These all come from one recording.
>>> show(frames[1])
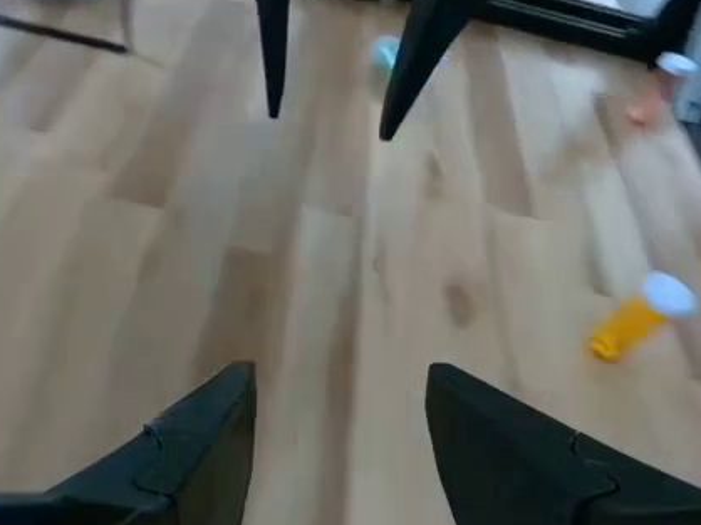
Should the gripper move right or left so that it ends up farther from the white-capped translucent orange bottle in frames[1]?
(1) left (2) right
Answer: (1) left
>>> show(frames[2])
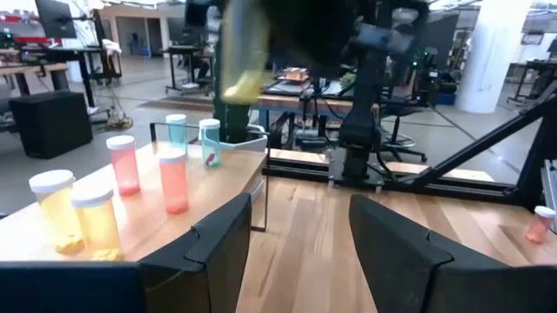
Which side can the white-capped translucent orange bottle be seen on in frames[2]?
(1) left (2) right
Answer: (1) left
